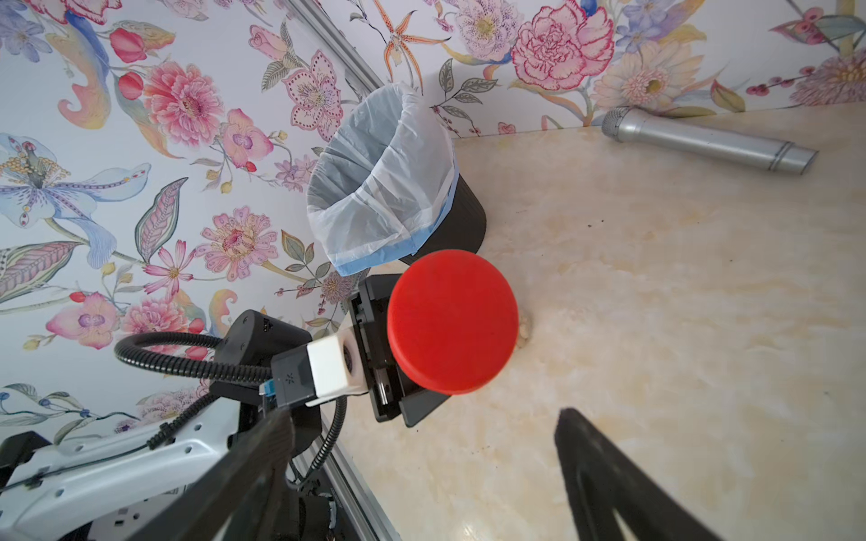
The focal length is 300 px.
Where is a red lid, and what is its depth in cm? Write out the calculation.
Location: (452, 307)
Opposite edges: (387, 322), (518, 322)
Span in pixels = 518 - 387 = 131 px
Real span: about 6.5 cm
Distance = focal length * real span / span in pixels = 300 * 6.5 / 131 = 14.9 cm
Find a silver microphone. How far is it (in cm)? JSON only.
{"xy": [629, 125], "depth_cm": 45.1}
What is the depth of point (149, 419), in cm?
62.2
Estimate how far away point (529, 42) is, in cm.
46.5
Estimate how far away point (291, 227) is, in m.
0.72
